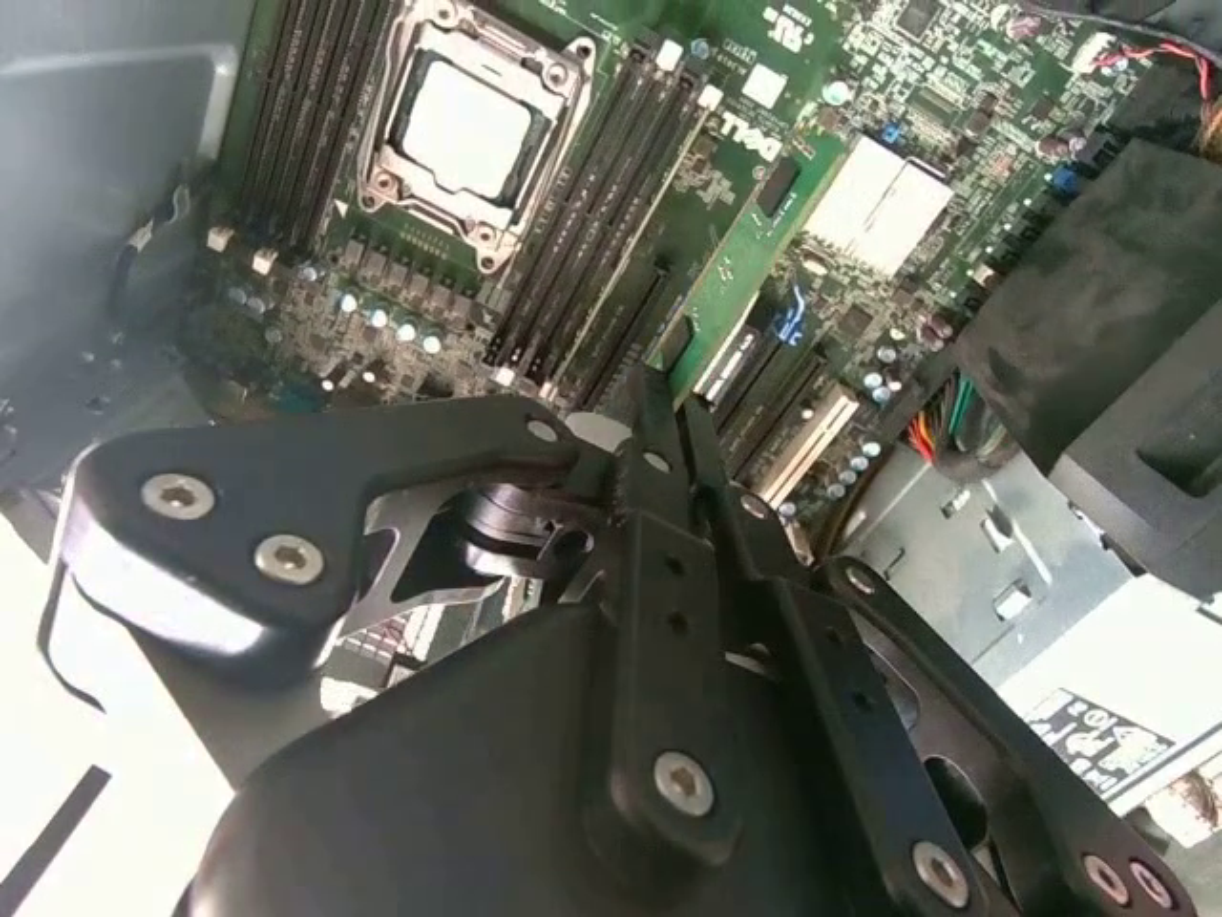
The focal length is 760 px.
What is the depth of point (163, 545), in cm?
6.9
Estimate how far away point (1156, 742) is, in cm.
24.7
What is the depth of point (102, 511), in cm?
6.9
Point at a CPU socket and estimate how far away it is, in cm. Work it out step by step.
Location: (482, 106)
Edges: (374, 107), (561, 163)
Size in the image = √((561 − 374)² + (163 − 107)²) = 195 px
Real size ≈ 7.7 cm
Distance from the camera = focal length × real size / size in the image = 760 × 7.7 / 195 = 30.0 cm
